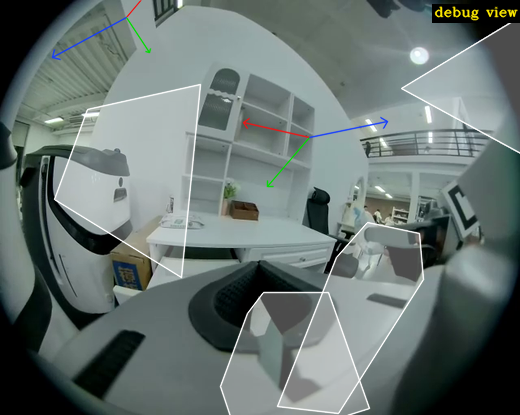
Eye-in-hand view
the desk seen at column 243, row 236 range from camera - 55.3 cm.
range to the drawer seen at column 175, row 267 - 43.5 cm.
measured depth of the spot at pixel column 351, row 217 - 160.0 cm.
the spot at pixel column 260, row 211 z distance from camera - 114.0 cm.
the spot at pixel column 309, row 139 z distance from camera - 100.3 cm.
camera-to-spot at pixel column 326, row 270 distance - 99.3 cm.
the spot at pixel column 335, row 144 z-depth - 140.8 cm.
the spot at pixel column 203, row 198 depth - 93.2 cm.
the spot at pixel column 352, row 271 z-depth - 86.1 cm.
